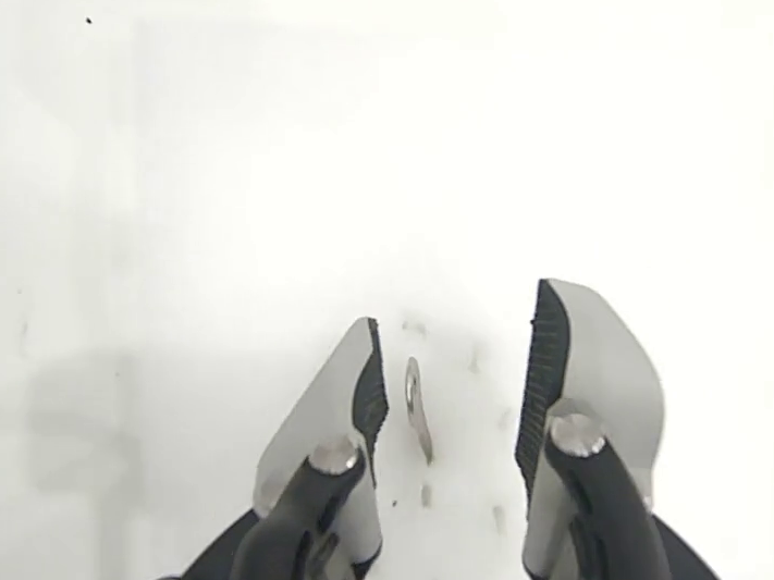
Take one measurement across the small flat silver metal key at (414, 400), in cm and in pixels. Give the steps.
Real size ≈ 3.1 cm
Edges: (407, 360), (426, 464)
Size in pixels = sqrt((426 - 407)^2 + (464 - 360)^2) = 106 px
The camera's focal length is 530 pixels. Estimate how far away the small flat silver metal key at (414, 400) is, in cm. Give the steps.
Distance = focal length * real size / size in pixels = 530 * 3.1 / 106 = 15.5 cm
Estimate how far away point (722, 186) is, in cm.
19.6
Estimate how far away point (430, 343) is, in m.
0.159
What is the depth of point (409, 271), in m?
0.160
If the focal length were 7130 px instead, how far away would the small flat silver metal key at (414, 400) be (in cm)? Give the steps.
Distance = focal length * real size / size in pixels = 7130 * 3.1 / 106 = 208.5 cm
